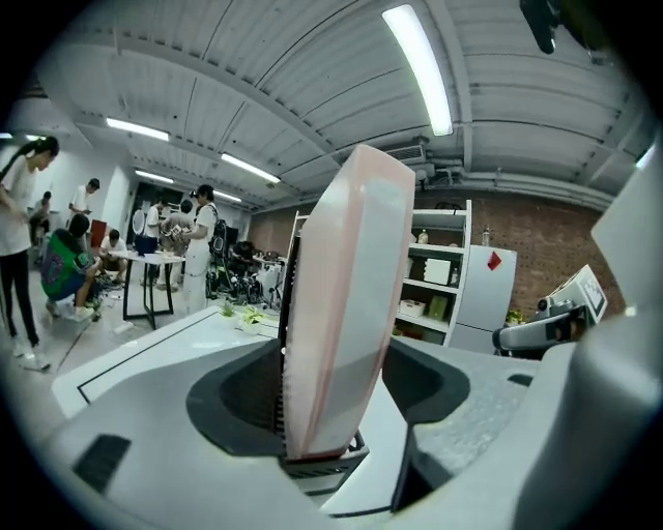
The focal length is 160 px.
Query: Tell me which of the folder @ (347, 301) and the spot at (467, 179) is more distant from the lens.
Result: The spot at (467, 179), by depth.
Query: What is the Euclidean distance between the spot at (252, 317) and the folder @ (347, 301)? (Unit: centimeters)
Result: 51.4 cm
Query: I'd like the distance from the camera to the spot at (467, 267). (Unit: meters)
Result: It's about 1.440 m away.
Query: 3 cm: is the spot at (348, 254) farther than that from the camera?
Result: Yes.
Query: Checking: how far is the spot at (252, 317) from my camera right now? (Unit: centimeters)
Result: The spot at (252, 317) sits about 47.0 cm away.
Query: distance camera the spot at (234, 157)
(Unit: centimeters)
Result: That's 223.6 cm.
